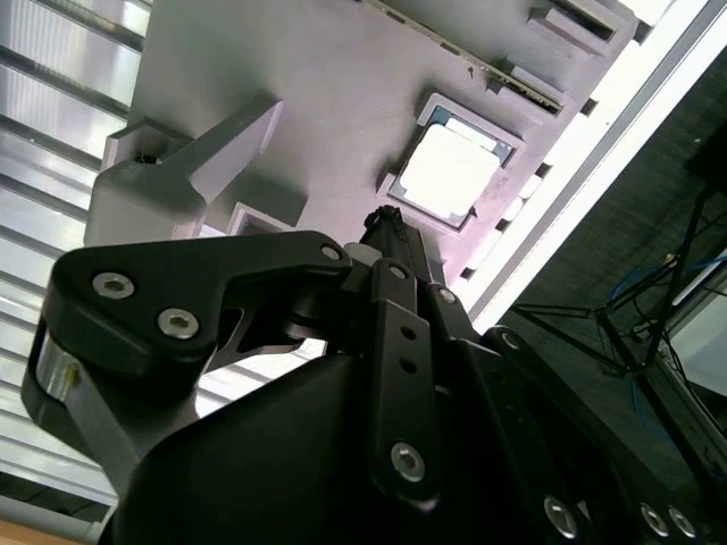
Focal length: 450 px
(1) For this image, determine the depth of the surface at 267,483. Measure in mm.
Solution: 60 mm
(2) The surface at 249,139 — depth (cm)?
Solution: 21.0 cm
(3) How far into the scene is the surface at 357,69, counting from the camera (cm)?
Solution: 23.2 cm
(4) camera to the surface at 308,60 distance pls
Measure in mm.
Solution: 231 mm
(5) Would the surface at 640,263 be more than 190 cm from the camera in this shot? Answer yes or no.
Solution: No
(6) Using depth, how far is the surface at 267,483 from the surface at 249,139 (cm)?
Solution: 17.8 cm
